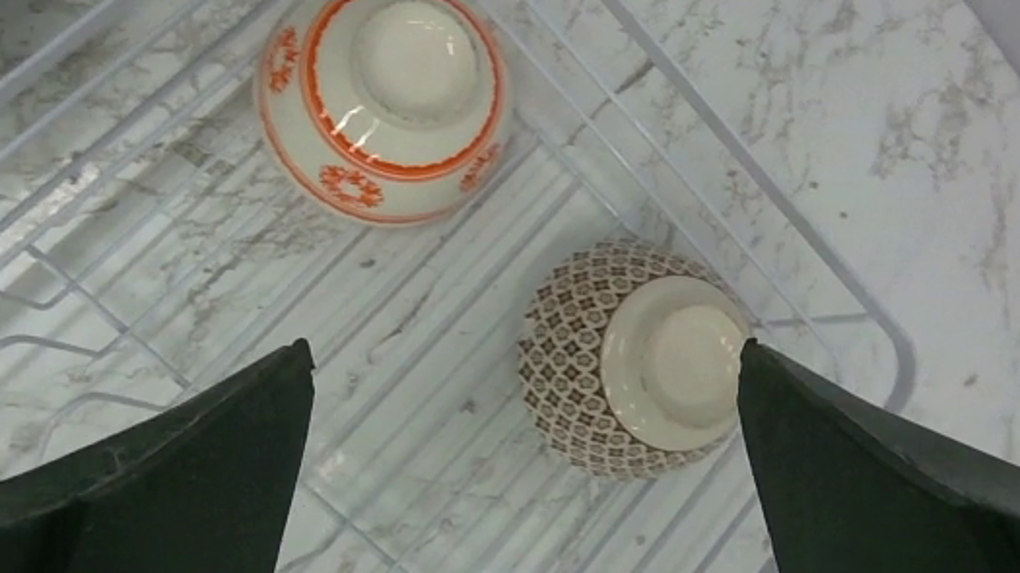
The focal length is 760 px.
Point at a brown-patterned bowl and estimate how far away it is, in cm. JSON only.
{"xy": [638, 360], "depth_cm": 30.8}
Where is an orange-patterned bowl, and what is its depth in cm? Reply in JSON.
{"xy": [383, 96], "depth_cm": 28.2}
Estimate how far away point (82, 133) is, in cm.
31.9
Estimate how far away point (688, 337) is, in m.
0.312
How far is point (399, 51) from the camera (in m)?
0.284
